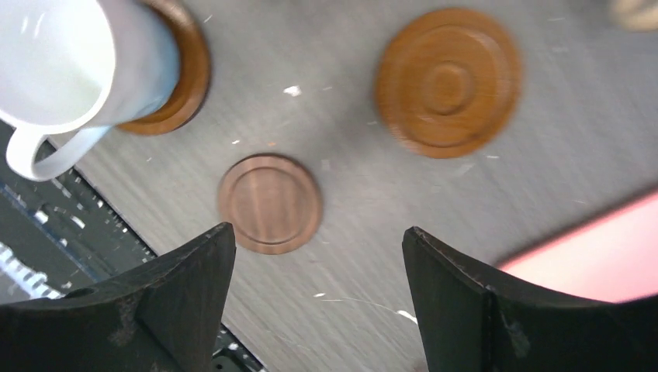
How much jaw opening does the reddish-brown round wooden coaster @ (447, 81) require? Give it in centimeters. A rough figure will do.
11
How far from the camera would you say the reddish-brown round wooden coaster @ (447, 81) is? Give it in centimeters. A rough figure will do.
25
